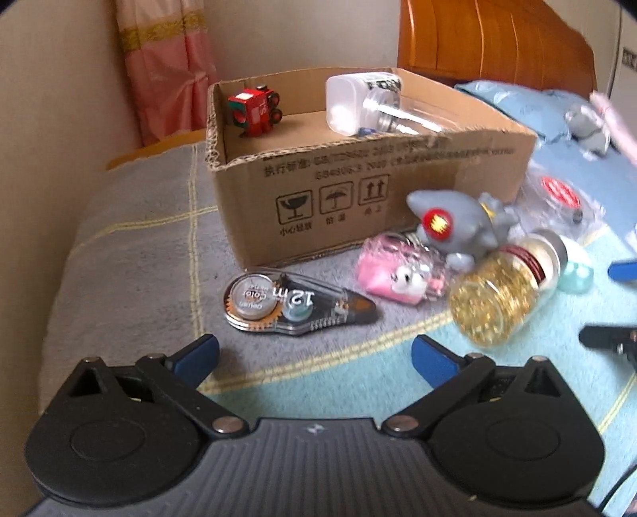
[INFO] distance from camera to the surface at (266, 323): 15.4 cm
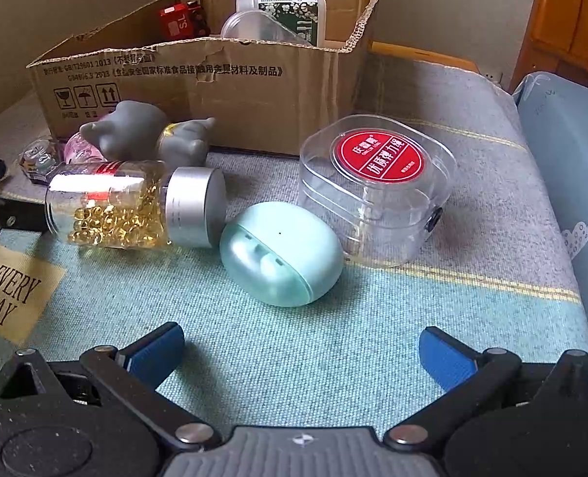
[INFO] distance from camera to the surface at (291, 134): 21.3 cm
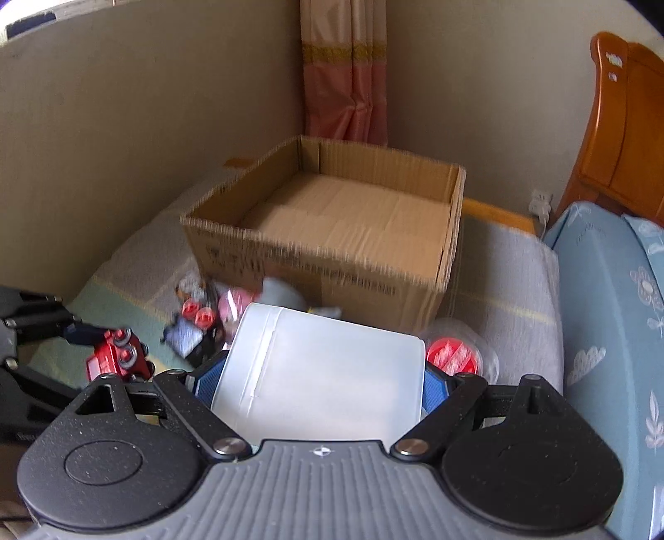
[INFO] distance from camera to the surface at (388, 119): 100.6 cm
